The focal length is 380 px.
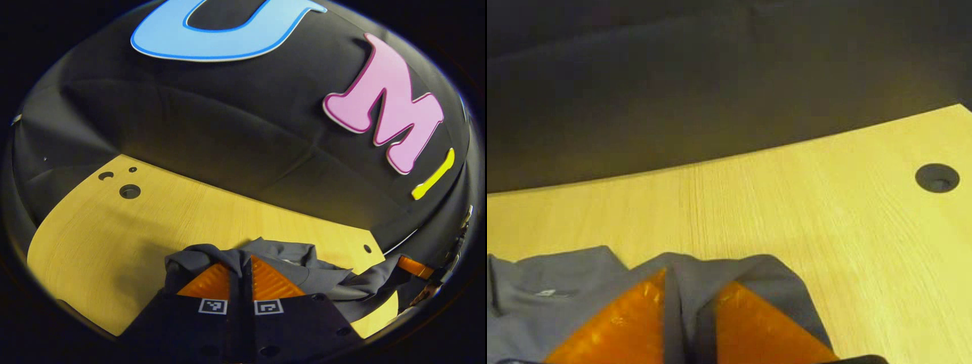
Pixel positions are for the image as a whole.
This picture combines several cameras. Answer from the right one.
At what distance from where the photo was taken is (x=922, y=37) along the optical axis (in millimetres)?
352

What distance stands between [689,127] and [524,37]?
0.707 feet

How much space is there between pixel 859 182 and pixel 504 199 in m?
0.49

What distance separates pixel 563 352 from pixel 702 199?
34.6 centimetres

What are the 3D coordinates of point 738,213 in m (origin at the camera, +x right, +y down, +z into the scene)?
(0.011, 0.041, 0.406)

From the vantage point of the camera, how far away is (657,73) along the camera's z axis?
0.34m

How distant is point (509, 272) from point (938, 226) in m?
0.47

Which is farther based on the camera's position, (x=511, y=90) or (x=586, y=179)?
(x=586, y=179)

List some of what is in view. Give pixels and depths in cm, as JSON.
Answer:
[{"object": "yellow wooden desk", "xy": [923, 268], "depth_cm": 30.1}]

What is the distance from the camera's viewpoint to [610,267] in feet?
1.17

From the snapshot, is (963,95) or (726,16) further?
(963,95)

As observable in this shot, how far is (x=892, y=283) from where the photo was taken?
0.30 metres

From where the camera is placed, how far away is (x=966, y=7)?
32.0 cm

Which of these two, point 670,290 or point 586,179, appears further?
point 586,179

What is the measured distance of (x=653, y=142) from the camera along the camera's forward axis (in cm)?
43.1

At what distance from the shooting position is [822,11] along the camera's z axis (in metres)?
0.31

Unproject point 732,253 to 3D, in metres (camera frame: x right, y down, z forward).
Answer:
(0.005, 0.083, 0.364)

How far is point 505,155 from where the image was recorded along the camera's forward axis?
40.7 centimetres
